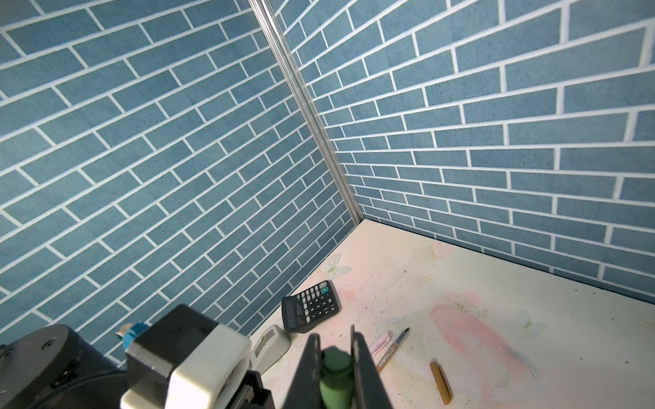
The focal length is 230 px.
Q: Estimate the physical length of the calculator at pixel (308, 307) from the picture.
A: About 15.3 centimeters
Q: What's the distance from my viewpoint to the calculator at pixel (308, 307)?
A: About 62.4 centimeters
